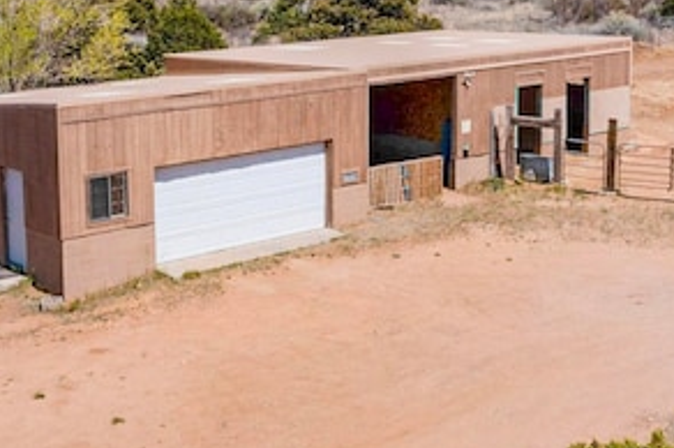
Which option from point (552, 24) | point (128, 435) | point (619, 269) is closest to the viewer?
point (128, 435)

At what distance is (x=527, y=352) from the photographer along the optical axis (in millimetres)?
16050

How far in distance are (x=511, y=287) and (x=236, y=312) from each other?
4.41 metres

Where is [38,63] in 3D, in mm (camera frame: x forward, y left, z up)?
(29433, 7544, 4051)

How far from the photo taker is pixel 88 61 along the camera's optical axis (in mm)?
29934

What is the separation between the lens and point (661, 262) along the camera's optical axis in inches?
788

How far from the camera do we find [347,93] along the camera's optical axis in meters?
21.9

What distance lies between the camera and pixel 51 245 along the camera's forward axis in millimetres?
18239

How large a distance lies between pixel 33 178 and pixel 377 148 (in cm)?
1018

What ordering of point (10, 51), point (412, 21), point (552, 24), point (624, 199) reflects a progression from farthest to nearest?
point (552, 24) → point (412, 21) → point (10, 51) → point (624, 199)

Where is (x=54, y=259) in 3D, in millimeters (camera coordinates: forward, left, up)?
(18236, 4381, -548)

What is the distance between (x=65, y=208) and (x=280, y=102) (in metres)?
4.67

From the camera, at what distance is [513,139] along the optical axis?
2577cm

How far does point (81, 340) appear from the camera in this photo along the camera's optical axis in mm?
16689

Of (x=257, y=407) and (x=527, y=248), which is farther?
(x=527, y=248)

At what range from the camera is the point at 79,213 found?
1810 centimetres

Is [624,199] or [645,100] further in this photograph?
[645,100]

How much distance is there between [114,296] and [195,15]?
16.9 meters

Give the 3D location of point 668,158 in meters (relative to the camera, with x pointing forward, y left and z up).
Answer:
(27.21, -7.67, 1.53)

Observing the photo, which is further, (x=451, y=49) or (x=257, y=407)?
(x=451, y=49)

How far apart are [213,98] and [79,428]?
734cm

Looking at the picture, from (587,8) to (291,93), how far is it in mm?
26901

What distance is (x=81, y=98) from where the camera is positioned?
64.6 feet
